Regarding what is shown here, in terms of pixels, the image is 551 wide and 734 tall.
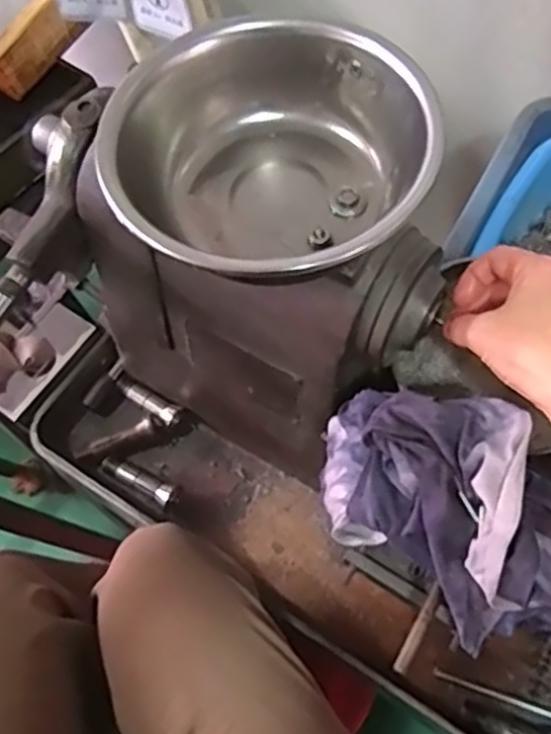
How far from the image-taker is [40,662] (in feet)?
1.51

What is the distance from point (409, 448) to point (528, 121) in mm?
386

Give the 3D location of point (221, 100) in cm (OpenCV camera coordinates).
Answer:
(-3.4, -16.6, 42.9)

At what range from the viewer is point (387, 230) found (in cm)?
34.0

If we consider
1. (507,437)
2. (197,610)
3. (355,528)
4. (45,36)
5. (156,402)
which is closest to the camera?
(507,437)

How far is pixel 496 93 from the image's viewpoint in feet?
2.69

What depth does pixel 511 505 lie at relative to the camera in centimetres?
36.0

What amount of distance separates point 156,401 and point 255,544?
16.2cm

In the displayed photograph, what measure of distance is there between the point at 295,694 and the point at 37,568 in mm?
202

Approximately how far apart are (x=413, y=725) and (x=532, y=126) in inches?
36.15

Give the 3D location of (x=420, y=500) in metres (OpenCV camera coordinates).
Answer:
(0.079, 0.071, 0.386)

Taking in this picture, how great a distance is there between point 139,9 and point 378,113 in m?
0.31

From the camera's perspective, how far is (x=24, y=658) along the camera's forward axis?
0.46m

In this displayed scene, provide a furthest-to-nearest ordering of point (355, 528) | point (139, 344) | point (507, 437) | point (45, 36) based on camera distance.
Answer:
point (45, 36)
point (139, 344)
point (355, 528)
point (507, 437)

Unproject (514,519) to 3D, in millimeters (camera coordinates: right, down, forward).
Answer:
(120, 76, 359)

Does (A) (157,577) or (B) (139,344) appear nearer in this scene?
(A) (157,577)

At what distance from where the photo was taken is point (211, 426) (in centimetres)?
66.4

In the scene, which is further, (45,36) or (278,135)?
(45,36)

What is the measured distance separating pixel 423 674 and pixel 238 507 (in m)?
0.20

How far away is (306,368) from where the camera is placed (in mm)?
482

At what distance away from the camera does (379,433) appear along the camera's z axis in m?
0.39

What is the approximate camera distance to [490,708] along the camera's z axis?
539 millimetres

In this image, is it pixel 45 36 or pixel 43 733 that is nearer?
pixel 43 733
